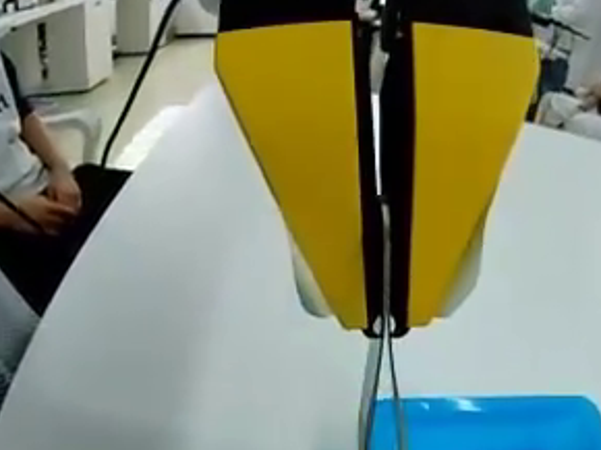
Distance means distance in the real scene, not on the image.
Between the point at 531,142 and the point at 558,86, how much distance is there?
207.6cm

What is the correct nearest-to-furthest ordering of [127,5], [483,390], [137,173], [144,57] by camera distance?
1. [483,390]
2. [137,173]
3. [127,5]
4. [144,57]

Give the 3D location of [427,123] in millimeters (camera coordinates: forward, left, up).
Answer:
(61, -18, 15)

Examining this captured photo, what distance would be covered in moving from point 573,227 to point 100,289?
46.0 cm

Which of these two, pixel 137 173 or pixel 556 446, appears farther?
pixel 137 173

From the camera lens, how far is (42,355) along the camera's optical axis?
24.7 cm

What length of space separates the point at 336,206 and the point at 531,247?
375 mm

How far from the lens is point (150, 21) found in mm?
3562

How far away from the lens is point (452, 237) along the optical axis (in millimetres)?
62

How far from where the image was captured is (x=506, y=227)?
39.7 centimetres

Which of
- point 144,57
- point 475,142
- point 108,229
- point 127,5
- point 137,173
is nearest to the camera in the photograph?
point 475,142

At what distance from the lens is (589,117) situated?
1.65m

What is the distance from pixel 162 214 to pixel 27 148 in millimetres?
642

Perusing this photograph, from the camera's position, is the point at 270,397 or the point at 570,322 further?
the point at 570,322

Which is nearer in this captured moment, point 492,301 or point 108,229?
point 492,301

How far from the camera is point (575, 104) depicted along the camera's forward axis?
185.5 centimetres

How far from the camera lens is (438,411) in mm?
174

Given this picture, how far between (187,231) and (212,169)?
0.11 metres

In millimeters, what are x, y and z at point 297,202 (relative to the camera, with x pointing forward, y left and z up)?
(63, 0, 3)

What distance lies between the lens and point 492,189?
0.06m

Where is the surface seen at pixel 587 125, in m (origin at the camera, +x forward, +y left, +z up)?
(1.645, -1.261, 0.501)

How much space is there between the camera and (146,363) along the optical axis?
0.25 meters

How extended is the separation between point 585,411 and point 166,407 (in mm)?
227
